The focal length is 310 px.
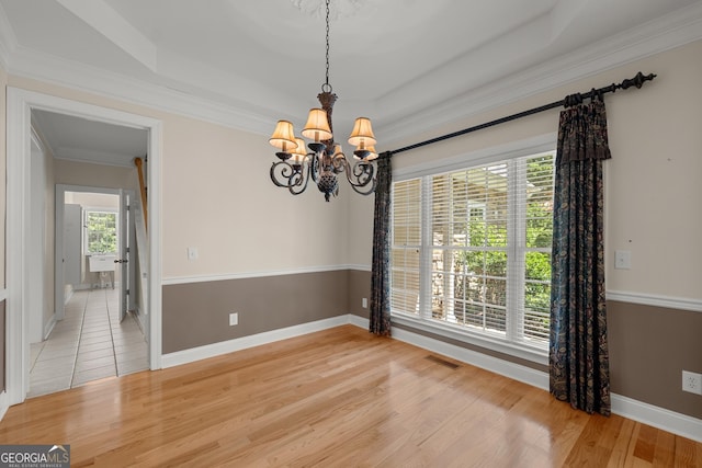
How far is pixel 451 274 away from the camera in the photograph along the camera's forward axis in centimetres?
341

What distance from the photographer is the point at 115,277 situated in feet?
27.9

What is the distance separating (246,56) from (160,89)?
902mm

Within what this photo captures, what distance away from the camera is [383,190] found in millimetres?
3965

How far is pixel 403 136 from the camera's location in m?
3.88

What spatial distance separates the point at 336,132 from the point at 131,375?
11.6 ft

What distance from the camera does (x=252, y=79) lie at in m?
3.32

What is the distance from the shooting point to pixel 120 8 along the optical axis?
2.24 m

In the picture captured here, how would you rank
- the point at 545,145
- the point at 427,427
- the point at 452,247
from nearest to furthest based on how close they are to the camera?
the point at 427,427 < the point at 545,145 < the point at 452,247

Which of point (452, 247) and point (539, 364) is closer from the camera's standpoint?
point (539, 364)

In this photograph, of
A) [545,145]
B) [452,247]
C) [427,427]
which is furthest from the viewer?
[452,247]

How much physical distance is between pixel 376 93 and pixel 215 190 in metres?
2.13

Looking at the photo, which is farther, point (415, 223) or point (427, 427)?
point (415, 223)

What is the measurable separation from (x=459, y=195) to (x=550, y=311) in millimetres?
1385

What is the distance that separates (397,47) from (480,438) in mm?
3084

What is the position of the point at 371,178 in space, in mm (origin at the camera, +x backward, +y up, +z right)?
(-2195, 394, 143)

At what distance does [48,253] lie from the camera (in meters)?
4.36

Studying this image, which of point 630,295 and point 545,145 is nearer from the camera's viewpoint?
point 630,295

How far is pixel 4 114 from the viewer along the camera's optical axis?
2342 millimetres

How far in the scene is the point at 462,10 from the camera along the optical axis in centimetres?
228

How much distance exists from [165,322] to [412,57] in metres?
3.50

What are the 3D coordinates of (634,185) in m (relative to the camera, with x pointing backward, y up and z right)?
(-2.24, 0.35, 2.03)

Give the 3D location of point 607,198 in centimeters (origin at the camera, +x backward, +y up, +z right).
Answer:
(-235, 26, 193)
